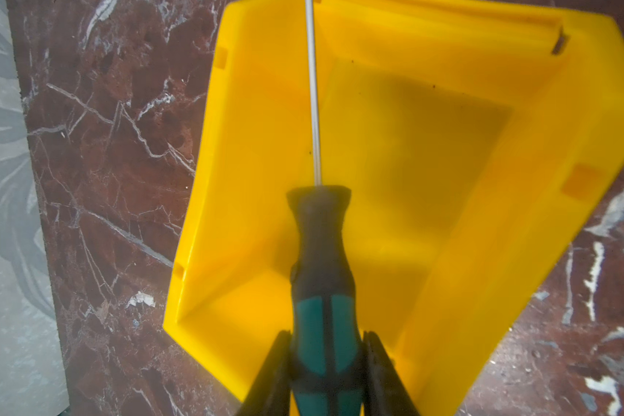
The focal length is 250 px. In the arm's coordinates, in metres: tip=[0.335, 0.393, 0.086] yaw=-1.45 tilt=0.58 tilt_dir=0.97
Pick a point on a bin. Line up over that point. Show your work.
Bin: pixel (456, 163)
Where the gripper would land: (323, 341)
Offset right in the picture ≈ 0.045 m
Offset up in the picture ≈ 0.066 m
Picture right, in the arm's axes = (cos(yaw), sin(yaw)) = (cos(-1.45), sin(-1.45)) = (0.121, -0.993)
Picture up, in the arm's axes = (-sin(yaw), cos(yaw)) = (0.993, 0.121)
Move = offset right · picture right + offset up · picture up = 0.045 · (0.121, -0.993) + 0.066 · (0.993, 0.121) = (0.071, -0.037) m
New position = tip + move = (0.335, 0.393) + (0.071, -0.037) = (0.406, 0.356) m
Length of the move = √(0.071² + (-0.037)²) = 0.080 m
Lined up before moving (within 0.02 m)? 0.080 ≥ 0.02, so no
